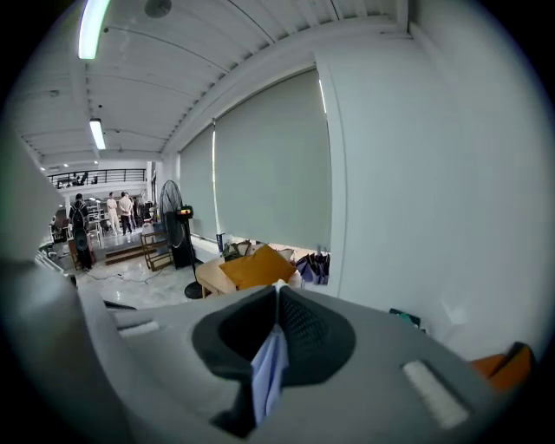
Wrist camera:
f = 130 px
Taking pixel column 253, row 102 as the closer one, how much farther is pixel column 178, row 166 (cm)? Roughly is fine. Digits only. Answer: 149
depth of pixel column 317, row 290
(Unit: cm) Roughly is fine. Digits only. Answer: 103
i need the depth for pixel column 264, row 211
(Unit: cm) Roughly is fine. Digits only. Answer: 141
